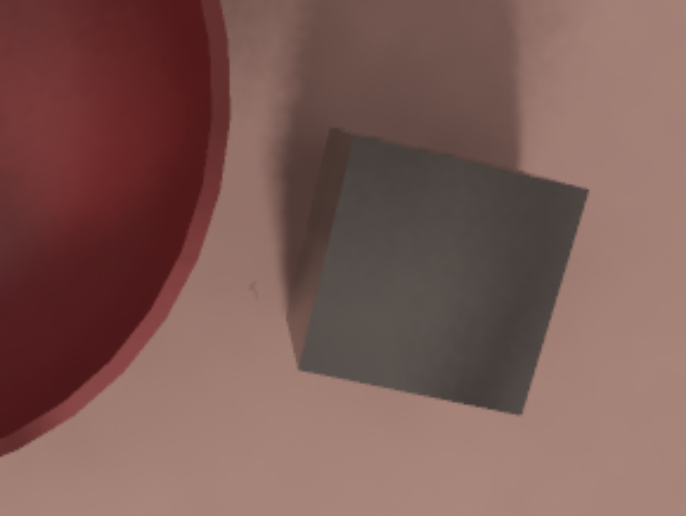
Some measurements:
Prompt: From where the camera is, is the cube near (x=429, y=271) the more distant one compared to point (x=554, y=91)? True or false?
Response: False.

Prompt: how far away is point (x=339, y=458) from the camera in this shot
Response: From where the picture was taken, point (x=339, y=458) is about 211 millimetres away.

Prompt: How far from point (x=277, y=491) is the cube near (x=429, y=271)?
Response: The 3D distance between the cube near (x=429, y=271) and point (x=277, y=491) comes to 73 millimetres.

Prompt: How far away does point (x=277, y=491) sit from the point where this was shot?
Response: Point (x=277, y=491) appears at a camera distance of 210 millimetres.

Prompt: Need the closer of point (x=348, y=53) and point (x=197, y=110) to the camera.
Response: Between point (x=197, y=110) and point (x=348, y=53), the nearer to the camera turns out to be point (x=197, y=110).

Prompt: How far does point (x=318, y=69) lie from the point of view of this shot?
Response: The z-distance from the camera to point (x=318, y=69) is 197 millimetres.

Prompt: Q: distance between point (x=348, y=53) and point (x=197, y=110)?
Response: The real-world distance between point (x=348, y=53) and point (x=197, y=110) is approximately 42 millimetres.

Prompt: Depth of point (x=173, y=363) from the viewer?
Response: The estimated depth of point (x=173, y=363) from the camera is 203 millimetres.

